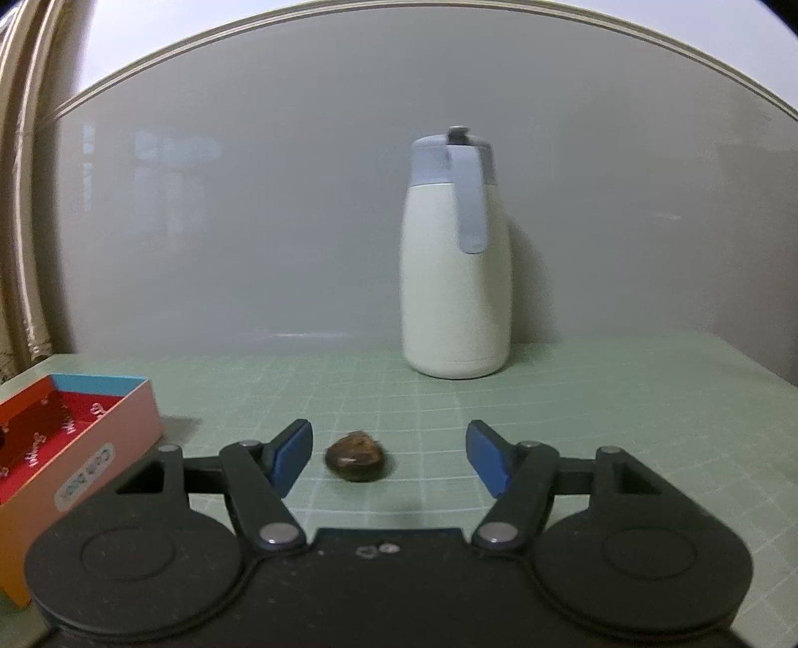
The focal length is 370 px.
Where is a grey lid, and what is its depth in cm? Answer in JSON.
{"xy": [430, 165], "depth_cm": 35.0}
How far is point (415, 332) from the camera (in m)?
0.408
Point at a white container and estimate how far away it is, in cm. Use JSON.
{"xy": [467, 228], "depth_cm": 30.8}
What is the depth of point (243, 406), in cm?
36.0
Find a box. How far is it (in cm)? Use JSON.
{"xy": [84, 437], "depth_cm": 18.7}
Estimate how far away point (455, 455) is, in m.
0.270
